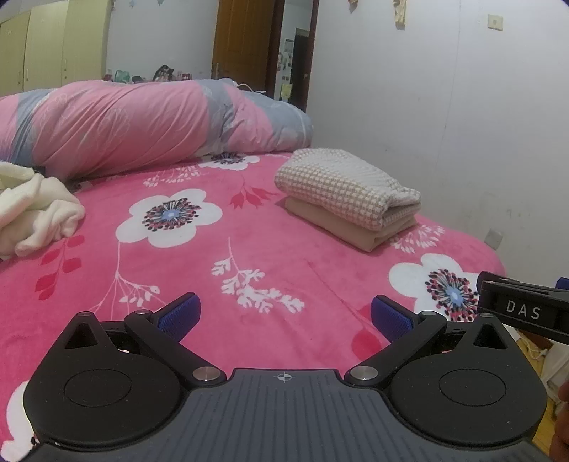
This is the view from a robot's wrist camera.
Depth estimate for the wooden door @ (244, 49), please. 75.7 inches
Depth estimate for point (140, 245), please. 18.5 inches
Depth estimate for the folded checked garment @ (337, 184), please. 20.3 inches
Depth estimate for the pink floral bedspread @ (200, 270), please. 16.9 inches
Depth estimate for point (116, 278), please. 15.0 inches
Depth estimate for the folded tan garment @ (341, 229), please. 21.4 inches
